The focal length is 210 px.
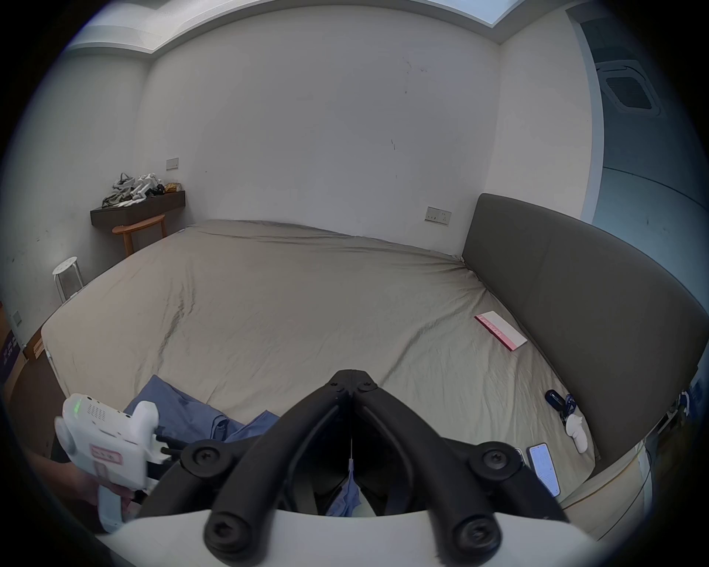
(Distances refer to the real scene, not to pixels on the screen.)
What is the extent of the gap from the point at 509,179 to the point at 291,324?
134.8 cm

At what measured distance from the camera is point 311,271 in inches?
33.68

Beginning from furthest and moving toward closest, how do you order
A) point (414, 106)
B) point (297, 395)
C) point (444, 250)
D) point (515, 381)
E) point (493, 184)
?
1. point (444, 250)
2. point (493, 184)
3. point (414, 106)
4. point (515, 381)
5. point (297, 395)

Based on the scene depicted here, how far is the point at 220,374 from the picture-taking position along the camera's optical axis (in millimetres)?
374

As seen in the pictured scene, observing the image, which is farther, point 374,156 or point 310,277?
point 374,156

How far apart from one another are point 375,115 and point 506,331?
136.9 cm

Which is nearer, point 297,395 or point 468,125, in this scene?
point 297,395

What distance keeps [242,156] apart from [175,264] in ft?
3.040

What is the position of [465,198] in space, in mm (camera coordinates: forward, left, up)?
(1234, -765, 584)

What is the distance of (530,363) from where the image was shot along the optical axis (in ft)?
1.711

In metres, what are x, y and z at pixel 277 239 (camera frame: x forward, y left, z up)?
(1.128, 0.440, 0.254)

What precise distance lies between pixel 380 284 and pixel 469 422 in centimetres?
60.8

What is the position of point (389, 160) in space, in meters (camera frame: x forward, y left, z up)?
(1.164, -0.222, 0.779)

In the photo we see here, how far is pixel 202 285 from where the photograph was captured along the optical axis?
636 mm

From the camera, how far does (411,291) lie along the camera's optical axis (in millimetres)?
846

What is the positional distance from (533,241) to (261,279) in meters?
1.146

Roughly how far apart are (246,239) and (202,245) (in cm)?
25.9

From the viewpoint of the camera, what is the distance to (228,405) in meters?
0.319

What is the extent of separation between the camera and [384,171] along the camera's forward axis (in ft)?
3.941

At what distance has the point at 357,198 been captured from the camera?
1296 millimetres

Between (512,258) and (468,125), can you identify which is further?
(468,125)

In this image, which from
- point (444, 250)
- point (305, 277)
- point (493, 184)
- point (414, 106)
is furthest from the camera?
point (444, 250)

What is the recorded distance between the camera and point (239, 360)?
422 millimetres
